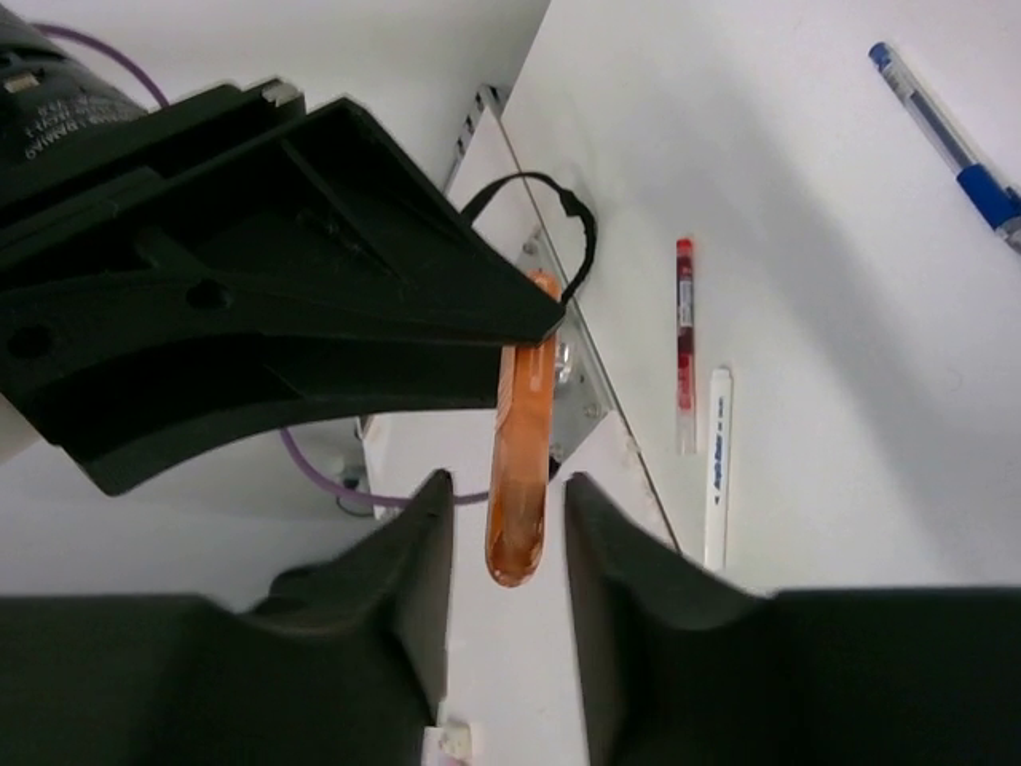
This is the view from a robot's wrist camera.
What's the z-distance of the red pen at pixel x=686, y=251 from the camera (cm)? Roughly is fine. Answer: 41 cm
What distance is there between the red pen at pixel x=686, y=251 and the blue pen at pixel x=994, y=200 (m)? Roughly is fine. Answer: 0.18 m
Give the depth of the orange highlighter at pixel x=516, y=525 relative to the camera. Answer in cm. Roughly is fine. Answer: 13 cm
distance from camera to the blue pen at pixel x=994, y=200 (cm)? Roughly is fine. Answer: 25 cm
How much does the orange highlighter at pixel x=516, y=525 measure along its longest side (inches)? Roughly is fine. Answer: 2 in
